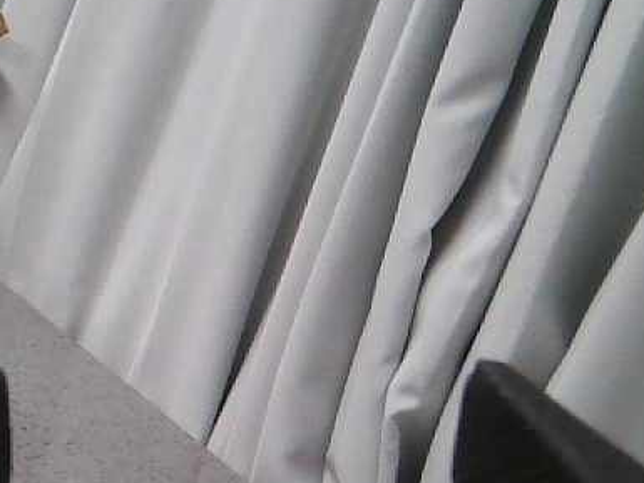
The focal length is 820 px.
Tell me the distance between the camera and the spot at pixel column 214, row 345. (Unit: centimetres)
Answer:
Approximately 69.8 centimetres.
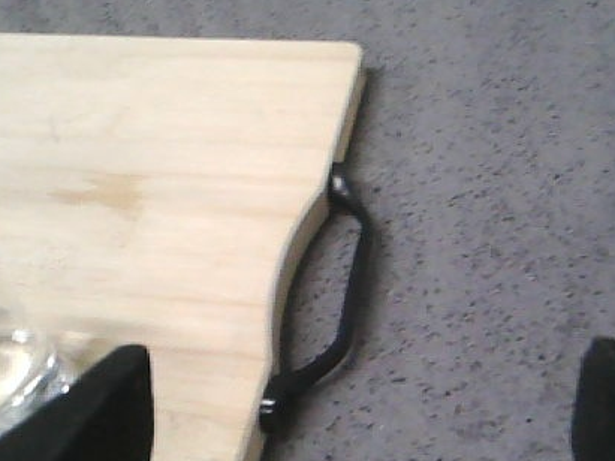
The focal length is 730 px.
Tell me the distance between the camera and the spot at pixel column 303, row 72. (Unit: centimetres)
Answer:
Approximately 33.0 centimetres.
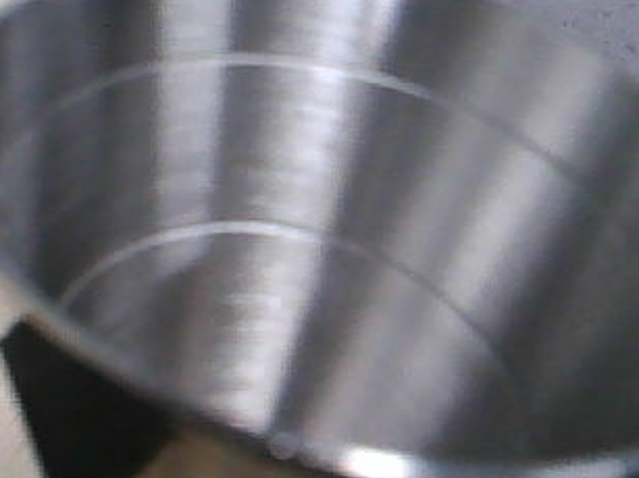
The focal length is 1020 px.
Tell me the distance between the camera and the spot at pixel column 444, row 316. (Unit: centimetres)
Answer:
Approximately 10.7 centimetres.
